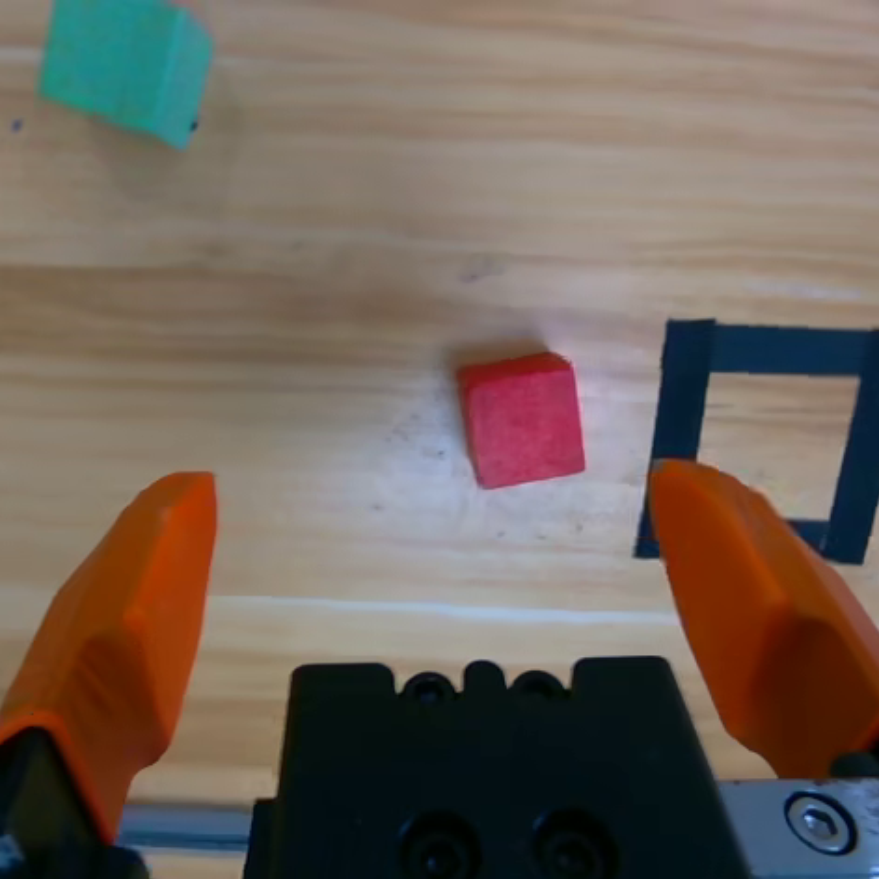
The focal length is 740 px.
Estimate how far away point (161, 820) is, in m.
0.351
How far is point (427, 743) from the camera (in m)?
0.070
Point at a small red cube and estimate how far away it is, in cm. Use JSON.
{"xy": [520, 421], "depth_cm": 26.5}
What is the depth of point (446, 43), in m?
0.267
